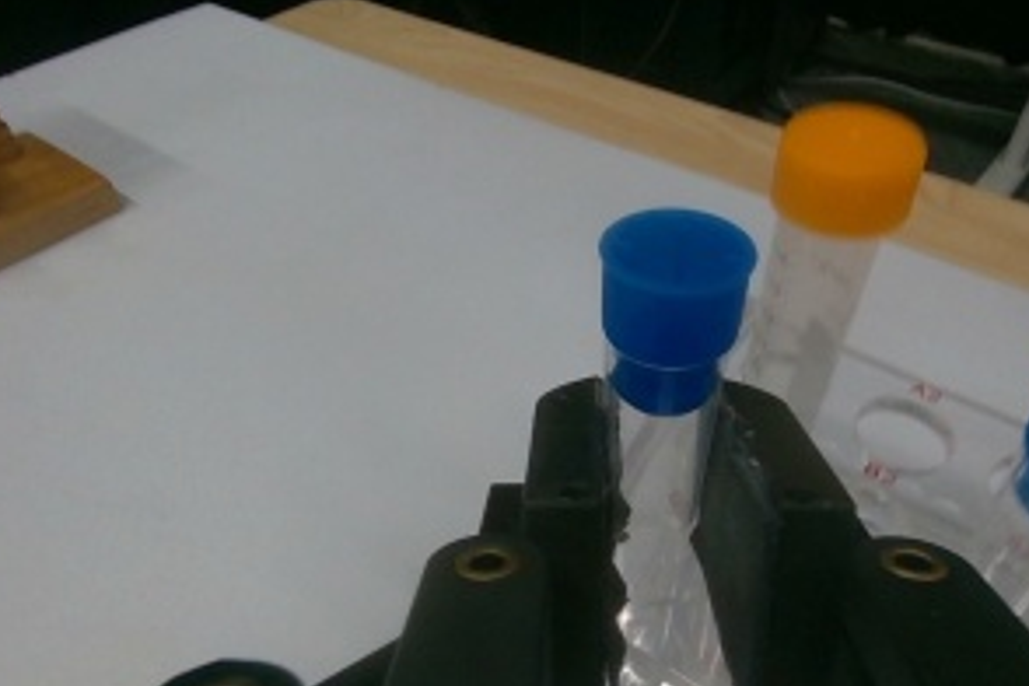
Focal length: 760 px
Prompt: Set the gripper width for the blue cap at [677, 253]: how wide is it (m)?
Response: It's about 0.012 m across.

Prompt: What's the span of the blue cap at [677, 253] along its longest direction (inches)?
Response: Approximately 0.7 in.

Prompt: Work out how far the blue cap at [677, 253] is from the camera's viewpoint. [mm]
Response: It's 65 mm away.

